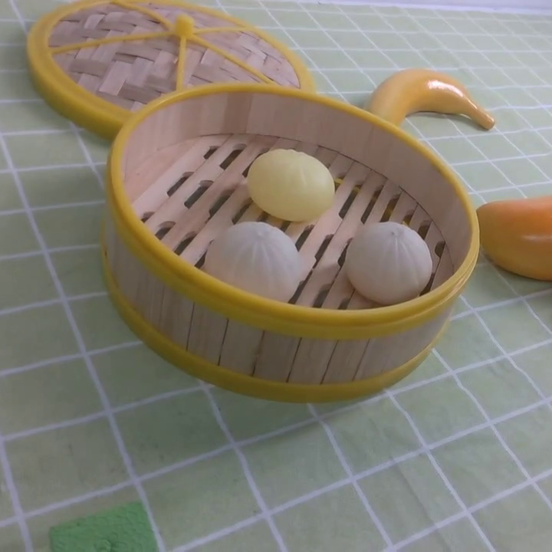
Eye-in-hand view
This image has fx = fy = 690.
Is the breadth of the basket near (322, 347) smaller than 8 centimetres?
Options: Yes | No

No

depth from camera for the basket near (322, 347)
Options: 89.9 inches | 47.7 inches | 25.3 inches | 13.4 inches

13.4 inches

